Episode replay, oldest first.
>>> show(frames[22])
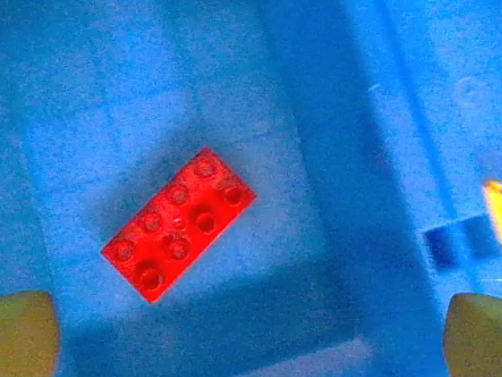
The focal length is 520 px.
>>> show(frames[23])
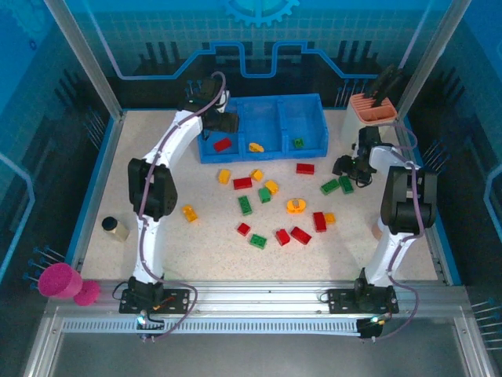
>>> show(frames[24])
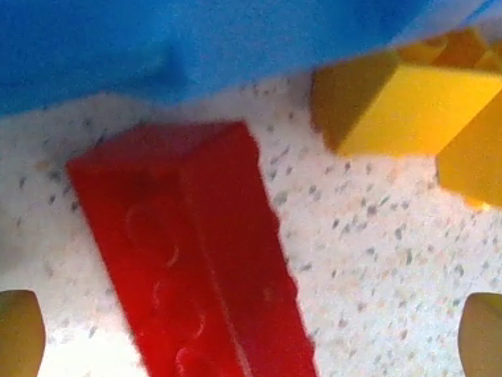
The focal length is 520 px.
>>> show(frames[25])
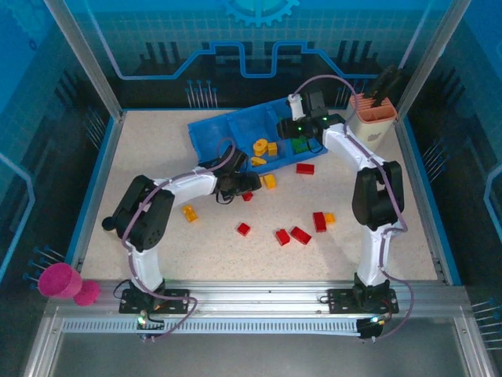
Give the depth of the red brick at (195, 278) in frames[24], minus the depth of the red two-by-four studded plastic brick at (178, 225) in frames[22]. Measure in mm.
-130 mm
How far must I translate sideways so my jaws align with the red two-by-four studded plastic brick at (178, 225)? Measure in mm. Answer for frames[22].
left 30 mm
